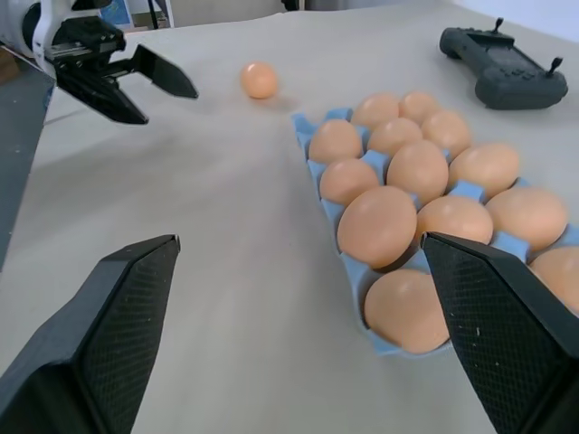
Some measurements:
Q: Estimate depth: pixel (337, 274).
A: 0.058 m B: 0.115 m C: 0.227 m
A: C
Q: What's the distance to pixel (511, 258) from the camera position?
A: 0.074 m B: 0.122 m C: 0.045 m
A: A
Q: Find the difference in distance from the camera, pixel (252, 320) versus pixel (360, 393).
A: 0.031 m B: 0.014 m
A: A
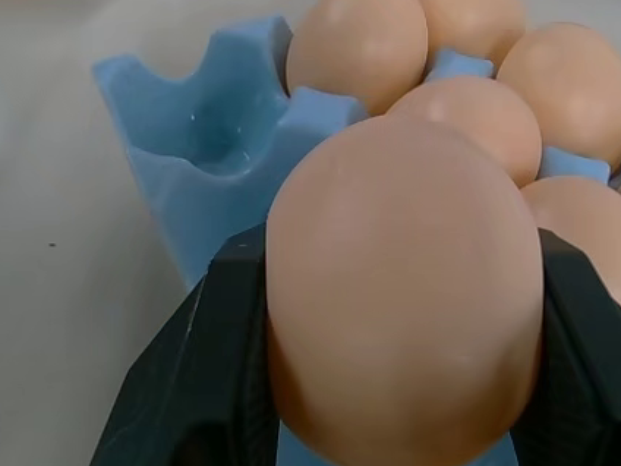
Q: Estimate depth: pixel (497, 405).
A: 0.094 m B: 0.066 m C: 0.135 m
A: B
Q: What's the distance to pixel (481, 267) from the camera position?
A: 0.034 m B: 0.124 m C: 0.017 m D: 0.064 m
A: D
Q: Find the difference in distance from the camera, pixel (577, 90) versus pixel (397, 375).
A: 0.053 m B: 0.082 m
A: B
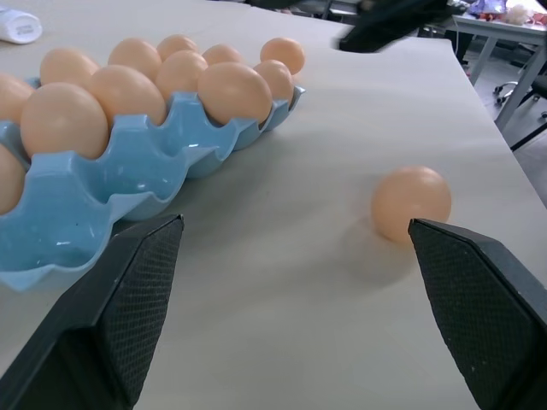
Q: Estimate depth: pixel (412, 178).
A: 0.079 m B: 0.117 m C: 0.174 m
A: C
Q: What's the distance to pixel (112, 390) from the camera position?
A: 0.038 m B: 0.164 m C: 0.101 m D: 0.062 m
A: D
